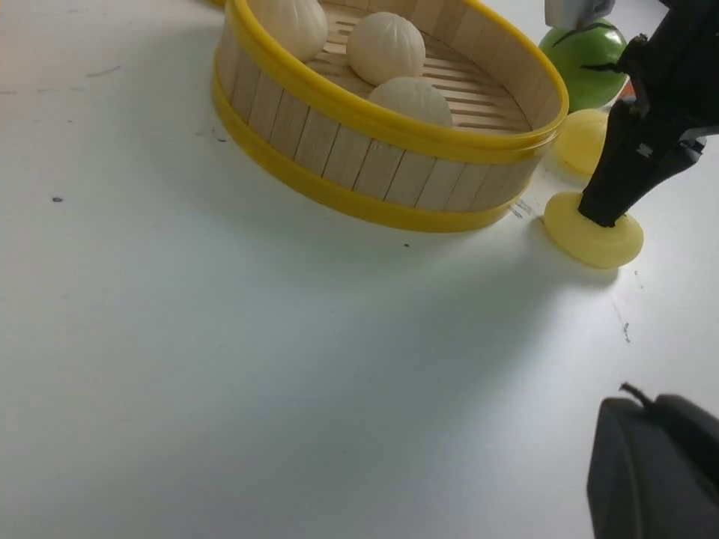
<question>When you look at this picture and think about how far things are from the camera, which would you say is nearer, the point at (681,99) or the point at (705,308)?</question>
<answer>Pretty sure it's the point at (681,99).</answer>
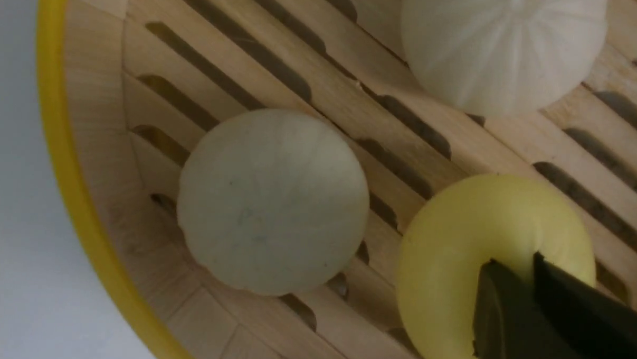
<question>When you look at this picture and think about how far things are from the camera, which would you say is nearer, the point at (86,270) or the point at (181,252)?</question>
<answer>Pretty sure it's the point at (181,252).</answer>
